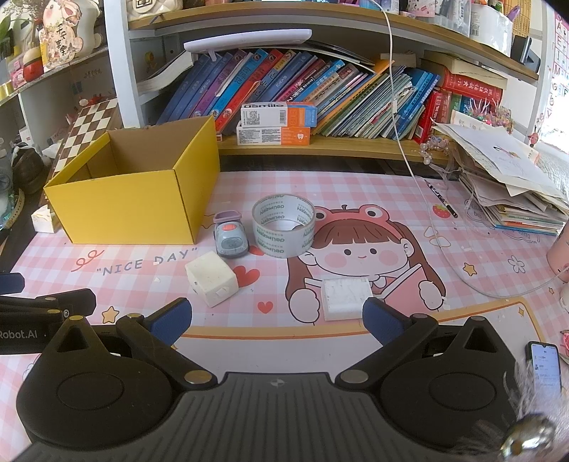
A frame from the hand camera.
Based on the image, is the white block at (212, 279) less than 2 cm across? -> No
If the yellow box at (141, 185) were slid to the white block at (212, 279), which way would it move in the image, down or up? -> Down
